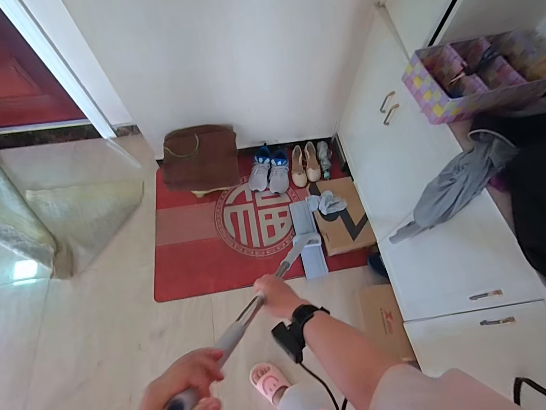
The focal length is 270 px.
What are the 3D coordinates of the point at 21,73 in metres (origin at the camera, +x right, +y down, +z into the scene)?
(-1.465, -0.766, 1.578)

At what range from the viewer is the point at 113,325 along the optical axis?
1.270 metres

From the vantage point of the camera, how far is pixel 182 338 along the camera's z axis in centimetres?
127.3

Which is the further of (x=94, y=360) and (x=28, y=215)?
(x=28, y=215)

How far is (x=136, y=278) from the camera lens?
54.57 inches

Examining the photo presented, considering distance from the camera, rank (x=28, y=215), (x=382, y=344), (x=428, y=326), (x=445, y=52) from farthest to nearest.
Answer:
(x=28, y=215) → (x=382, y=344) → (x=428, y=326) → (x=445, y=52)

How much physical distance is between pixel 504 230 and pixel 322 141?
125.2 centimetres

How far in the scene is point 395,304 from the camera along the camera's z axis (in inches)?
49.18

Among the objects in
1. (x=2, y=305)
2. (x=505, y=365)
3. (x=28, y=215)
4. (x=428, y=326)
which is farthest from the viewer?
(x=28, y=215)

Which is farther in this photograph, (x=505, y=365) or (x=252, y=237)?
(x=252, y=237)

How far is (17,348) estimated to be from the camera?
1.266m

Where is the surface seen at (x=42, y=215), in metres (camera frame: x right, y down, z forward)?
(-1.329, 0.061, 1.558)

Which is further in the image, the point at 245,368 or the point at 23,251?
the point at 23,251

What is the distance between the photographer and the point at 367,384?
13.86 inches

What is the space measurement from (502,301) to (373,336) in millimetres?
645

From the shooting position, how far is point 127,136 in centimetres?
186.0

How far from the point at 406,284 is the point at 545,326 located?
1.761ft

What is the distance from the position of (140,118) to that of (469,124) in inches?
55.54

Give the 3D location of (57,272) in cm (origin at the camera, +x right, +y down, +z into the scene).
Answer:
(-110.1, 34.6, 138.2)

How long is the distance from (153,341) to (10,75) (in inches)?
67.87

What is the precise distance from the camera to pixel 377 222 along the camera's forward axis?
137.0 centimetres

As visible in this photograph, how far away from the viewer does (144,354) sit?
1.232 m

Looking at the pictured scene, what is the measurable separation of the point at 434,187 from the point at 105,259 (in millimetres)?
1559
